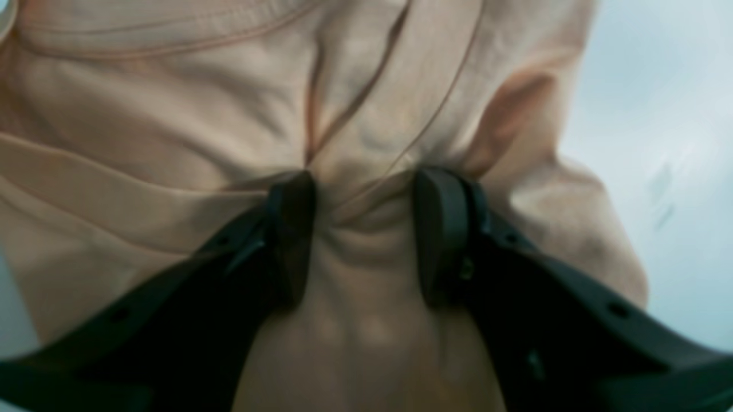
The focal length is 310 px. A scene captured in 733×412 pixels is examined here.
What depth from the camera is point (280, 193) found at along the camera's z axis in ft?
0.287

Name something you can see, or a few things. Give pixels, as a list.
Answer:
- T-shirt (172, 143)
